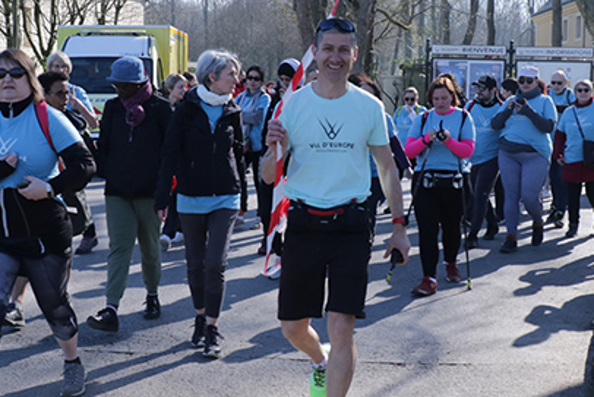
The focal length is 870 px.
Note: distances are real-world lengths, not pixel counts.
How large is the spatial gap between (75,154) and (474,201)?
5.43 m

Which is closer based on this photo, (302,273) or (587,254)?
(302,273)

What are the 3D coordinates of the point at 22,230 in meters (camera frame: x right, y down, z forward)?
(-1.37, 0.16, 4.47)

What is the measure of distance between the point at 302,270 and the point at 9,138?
1.67m

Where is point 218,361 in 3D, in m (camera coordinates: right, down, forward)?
(-0.48, 1.00, 5.49)

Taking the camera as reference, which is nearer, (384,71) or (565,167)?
(565,167)

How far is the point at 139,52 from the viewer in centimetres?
1725

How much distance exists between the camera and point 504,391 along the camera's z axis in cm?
494

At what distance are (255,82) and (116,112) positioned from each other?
11.6 feet

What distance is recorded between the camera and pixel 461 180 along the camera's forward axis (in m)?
7.38

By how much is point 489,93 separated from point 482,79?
157mm

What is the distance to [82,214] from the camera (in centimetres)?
580

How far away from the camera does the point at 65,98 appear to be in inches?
270

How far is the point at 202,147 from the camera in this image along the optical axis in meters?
5.63

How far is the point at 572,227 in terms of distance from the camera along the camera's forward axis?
408 inches

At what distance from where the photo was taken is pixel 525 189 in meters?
9.19

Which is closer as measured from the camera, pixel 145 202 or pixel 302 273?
pixel 302 273

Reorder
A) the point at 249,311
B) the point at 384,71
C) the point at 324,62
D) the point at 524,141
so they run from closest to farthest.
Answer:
the point at 324,62
the point at 249,311
the point at 524,141
the point at 384,71

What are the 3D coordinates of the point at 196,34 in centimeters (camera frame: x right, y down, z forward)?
(-912, -1501, 7963)

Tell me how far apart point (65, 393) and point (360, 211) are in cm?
199

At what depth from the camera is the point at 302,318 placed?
411 centimetres

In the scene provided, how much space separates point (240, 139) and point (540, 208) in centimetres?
450

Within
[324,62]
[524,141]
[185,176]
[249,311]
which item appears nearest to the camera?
[324,62]
